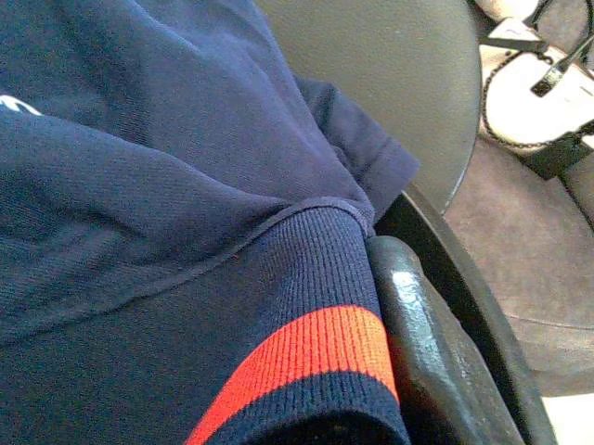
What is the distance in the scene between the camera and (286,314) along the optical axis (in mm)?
62

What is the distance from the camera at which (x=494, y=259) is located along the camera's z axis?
1.889 ft

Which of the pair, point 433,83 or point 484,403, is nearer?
point 484,403

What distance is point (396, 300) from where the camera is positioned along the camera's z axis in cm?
6.7

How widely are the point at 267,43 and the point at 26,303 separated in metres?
0.117

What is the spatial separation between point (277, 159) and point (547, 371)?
81.3 centimetres

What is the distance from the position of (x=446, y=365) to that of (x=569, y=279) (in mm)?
693

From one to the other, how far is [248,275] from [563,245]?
0.720m

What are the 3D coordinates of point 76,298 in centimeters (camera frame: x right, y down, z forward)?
(-5.6, 2.0, 9.6)

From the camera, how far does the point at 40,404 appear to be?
94 mm

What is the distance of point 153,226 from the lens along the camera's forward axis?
9.3 cm

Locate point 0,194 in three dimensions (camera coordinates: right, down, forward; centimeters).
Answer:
(-7.3, -0.6, 9.2)

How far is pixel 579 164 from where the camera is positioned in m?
0.769

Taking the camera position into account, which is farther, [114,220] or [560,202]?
[560,202]

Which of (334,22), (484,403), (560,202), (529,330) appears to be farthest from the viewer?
(560,202)

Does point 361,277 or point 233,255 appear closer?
point 361,277

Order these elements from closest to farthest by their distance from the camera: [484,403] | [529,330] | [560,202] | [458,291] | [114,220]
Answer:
[484,403]
[114,220]
[458,291]
[529,330]
[560,202]

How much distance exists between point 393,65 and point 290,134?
14.6 centimetres

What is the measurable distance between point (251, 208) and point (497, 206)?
24.69 inches

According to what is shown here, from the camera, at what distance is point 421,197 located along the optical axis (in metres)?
0.167

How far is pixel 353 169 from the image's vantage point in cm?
15.0

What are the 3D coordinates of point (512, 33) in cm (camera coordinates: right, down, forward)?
(36.6, -31.7, 63.8)

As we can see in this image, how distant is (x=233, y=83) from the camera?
11.8 cm
